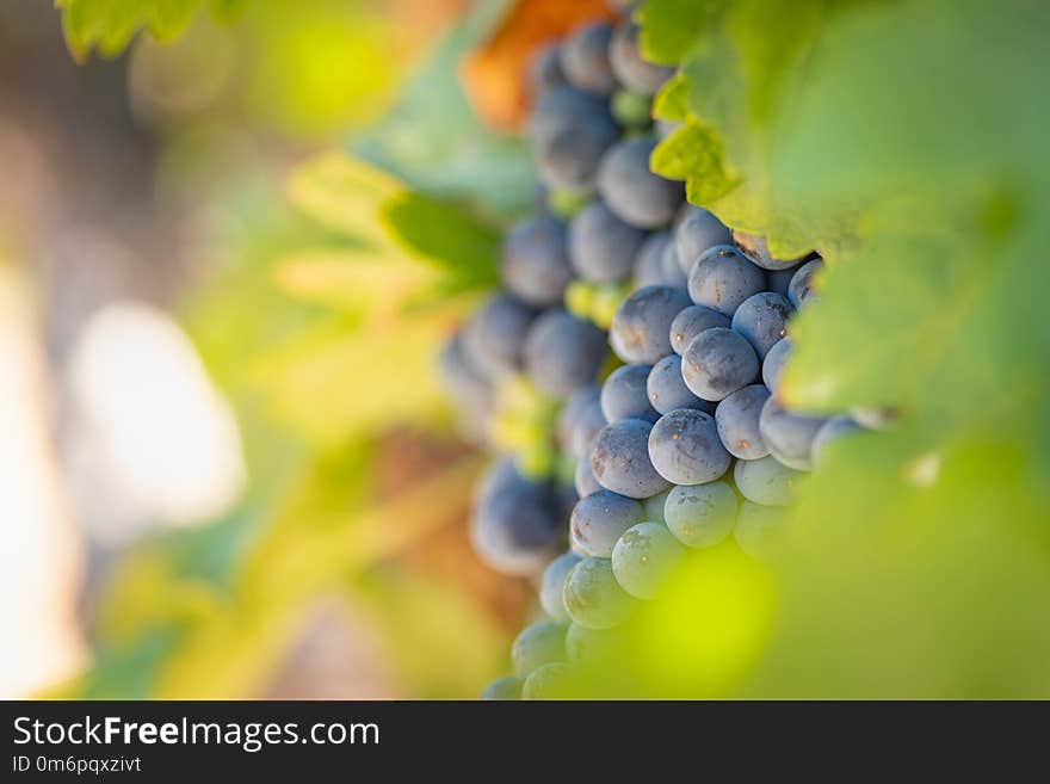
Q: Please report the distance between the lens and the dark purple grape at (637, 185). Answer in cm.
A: About 24.5 cm from the camera.
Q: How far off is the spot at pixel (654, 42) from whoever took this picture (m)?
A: About 0.204 m from the camera.
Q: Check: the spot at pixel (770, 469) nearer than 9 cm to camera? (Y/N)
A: N
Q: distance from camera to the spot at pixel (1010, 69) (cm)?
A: Roughly 17.4 cm from the viewpoint.
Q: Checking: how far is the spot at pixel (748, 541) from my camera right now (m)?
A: I'd estimate 0.202 m.
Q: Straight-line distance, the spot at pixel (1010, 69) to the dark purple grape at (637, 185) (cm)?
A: Estimated: 7.9 cm.
